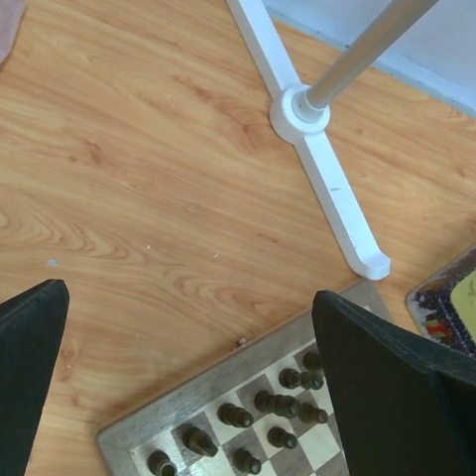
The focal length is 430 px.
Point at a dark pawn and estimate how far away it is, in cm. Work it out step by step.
Position in the image: (233, 416)
Opposite edges: (218, 409), (251, 424)
Size in the image = sqrt((251 - 218)**2 + (424 - 409)**2) = 36 px
Real size ~ 2.8 cm
Depth = focal length * real size / size in the image = 430 * 2.8 / 36 = 33.4 cm
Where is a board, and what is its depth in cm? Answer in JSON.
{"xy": [152, 430], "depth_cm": 32.2}
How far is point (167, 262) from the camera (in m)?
0.383
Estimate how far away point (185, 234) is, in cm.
39.5
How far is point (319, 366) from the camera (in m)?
0.366
